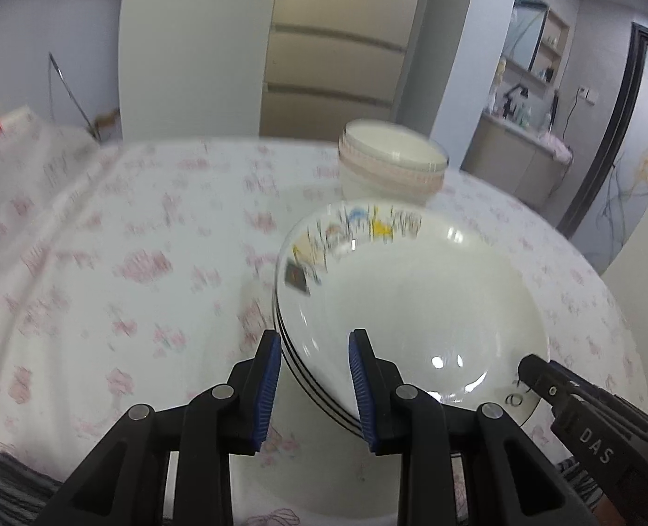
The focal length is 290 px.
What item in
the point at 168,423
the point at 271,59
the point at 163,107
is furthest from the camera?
the point at 163,107

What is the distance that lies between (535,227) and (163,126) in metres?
1.810

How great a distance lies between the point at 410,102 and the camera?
1.360 metres

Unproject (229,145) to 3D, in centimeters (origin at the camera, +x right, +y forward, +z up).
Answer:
(-14.9, 41.1, 18.8)

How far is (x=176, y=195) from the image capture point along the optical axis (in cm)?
28.8

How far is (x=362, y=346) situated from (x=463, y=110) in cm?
140.2

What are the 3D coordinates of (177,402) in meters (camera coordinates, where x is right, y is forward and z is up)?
(-0.086, 0.138, -0.083)

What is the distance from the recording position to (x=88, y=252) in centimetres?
20.1

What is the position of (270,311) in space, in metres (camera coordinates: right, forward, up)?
(-0.039, 0.203, -0.035)

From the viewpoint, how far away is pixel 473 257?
0.209 metres

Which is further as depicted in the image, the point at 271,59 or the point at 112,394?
the point at 271,59

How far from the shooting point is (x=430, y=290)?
19.7 cm

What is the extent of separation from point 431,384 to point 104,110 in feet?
12.472

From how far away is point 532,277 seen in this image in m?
0.308

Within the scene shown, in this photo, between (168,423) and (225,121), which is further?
(225,121)

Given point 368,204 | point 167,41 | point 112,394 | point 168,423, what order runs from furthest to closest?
point 167,41
point 368,204
point 112,394
point 168,423

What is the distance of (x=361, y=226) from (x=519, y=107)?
6.689 ft

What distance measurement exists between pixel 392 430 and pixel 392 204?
189 millimetres

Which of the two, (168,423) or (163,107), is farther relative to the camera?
(163,107)

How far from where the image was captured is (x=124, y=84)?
1117 mm

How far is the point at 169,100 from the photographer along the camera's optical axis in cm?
126.6

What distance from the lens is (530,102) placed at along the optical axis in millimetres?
1381
